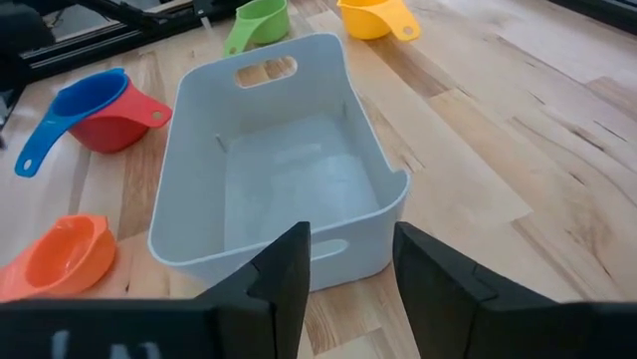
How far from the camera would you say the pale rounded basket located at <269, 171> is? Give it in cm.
29.5 cm
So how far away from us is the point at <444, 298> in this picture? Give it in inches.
2.7 in
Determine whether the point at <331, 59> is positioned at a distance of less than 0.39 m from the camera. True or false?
True
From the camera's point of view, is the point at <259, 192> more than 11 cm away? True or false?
True
